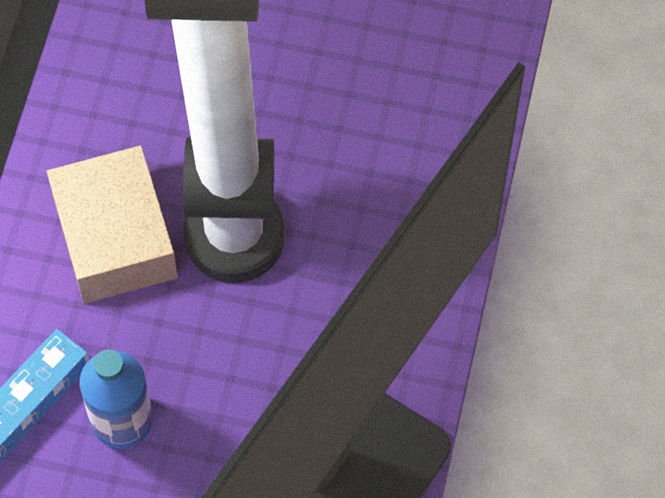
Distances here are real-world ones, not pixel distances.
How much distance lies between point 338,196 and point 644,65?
1.164 metres

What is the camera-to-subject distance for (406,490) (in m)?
2.373

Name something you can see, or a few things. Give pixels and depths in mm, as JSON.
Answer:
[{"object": "bottle", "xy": [116, 398], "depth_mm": 2288}]

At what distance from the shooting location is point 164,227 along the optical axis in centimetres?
243.7

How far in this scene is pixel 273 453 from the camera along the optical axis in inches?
78.84

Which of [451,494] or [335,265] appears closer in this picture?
[335,265]

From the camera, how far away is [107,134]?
2564mm

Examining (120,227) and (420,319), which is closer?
(420,319)

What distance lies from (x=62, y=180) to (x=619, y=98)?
132.5 centimetres

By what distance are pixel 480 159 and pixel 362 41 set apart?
1.782 ft

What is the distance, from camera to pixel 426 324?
2323 mm

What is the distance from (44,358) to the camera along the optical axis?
2.404m

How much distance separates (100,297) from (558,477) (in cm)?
103.2

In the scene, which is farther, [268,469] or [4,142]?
[4,142]

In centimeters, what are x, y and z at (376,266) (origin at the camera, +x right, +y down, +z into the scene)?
(4.0, 1.6, 197.3)

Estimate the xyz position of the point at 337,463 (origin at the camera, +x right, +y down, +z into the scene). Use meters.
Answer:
(0.005, 0.231, 2.355)

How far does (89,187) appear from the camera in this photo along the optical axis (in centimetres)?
245.7

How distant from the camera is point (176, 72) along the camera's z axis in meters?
2.599
